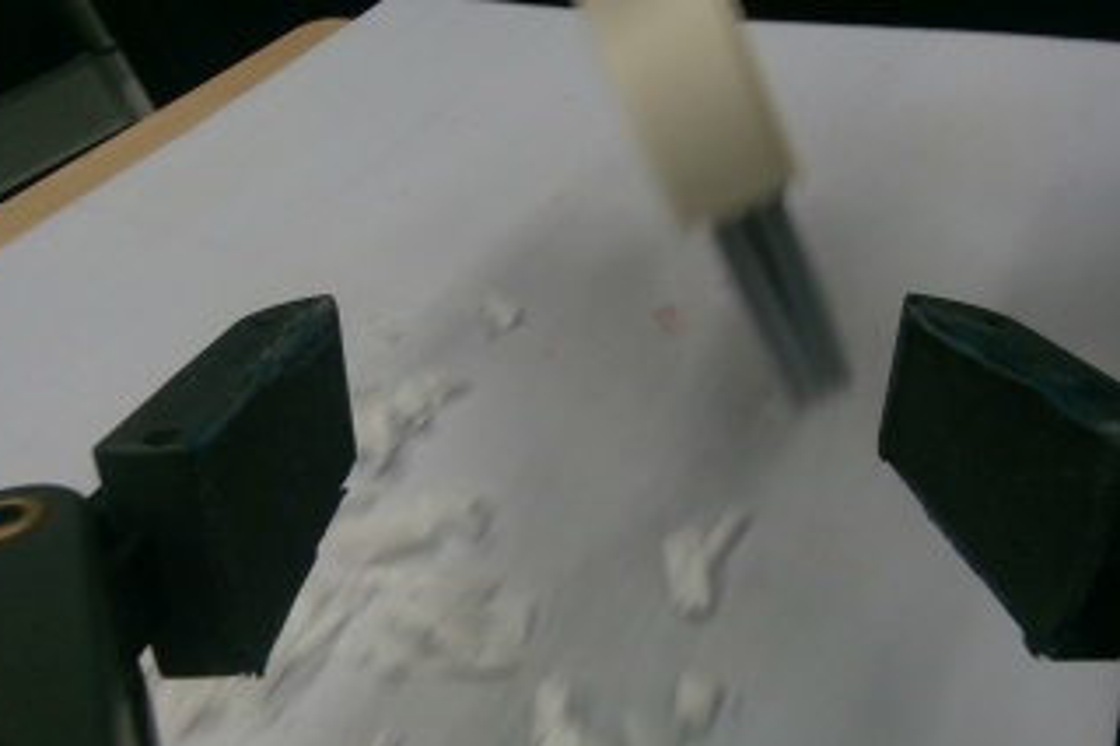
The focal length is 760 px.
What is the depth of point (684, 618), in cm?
19.7
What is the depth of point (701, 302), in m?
0.282
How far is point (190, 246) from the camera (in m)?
0.363
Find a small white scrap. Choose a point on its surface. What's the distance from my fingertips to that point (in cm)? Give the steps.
Where the fingertips would meet: pixel (611, 359), depth: about 10.8 cm
Small white scrap: pixel (698, 548), depth: about 21.0 cm
Forward = object depth - fingertip depth = 21.0 - 10.8 = 10.2 cm
Right of the fingertips: about 2.8 cm
Down from the fingertips: about 4.7 cm
Total distance = sqrt(forward^2 + right^2 + down^2) = sqrt(10.2^2 + 2.8^2 + 4.7^2) = 11.6 cm
